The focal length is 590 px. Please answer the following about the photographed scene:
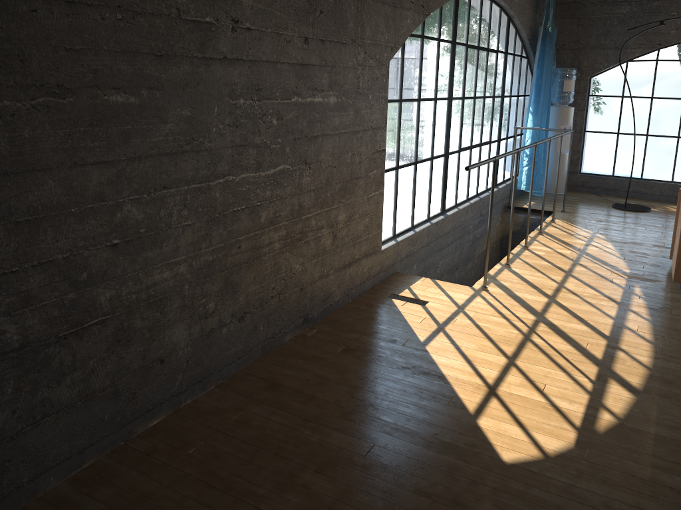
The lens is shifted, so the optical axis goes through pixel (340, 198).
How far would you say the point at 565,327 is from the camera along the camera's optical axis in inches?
123

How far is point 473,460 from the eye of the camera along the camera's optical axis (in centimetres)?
201

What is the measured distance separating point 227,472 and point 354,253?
1.66 m

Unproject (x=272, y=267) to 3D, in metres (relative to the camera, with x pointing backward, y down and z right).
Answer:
(-2.70, 0.32, -0.31)

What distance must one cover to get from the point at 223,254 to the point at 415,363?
1.03 meters

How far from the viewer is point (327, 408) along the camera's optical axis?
2305mm

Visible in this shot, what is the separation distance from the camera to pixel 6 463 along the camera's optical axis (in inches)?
66.1

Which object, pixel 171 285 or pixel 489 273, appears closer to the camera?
pixel 171 285

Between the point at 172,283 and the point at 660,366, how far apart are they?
2234 millimetres

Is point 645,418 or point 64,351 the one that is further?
point 645,418

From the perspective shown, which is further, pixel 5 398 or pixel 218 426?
pixel 218 426

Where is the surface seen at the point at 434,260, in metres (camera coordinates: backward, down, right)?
(-4.60, 0.49, 0.74)

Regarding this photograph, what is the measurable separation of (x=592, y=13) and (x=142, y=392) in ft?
21.6

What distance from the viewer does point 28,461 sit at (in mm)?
1739

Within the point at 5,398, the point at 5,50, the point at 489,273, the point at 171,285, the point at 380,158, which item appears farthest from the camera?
the point at 489,273

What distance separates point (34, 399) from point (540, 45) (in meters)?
6.02

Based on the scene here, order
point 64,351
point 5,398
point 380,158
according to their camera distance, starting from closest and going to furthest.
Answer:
point 5,398, point 64,351, point 380,158

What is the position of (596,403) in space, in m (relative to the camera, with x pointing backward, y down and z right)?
(-2.40, 0.84, 1.05)

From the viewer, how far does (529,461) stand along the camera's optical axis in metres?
2.01

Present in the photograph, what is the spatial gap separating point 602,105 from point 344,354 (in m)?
21.6

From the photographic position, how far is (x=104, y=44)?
5.86ft

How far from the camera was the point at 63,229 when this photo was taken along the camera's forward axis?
1.75m

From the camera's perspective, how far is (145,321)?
207cm
